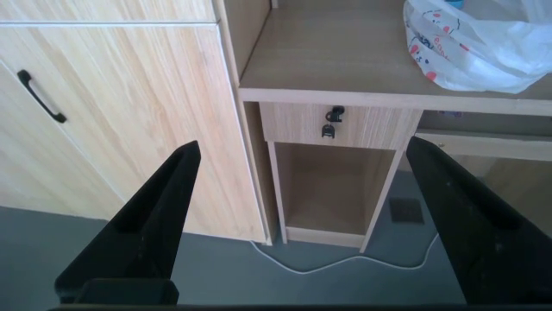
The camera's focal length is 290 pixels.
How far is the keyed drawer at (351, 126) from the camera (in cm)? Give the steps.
Real size ≈ 28.0 cm
Opposite edges: (262, 122), (415, 129)
Size in pixels = √((415 - 262)² + (129 - 122)²) = 153 px
Distance from the camera = focal length × real size / size in pixels = 290 × 28.0 / 153 = 53.1 cm
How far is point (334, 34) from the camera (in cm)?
57.7
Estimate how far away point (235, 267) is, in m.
0.957
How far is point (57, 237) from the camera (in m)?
1.014
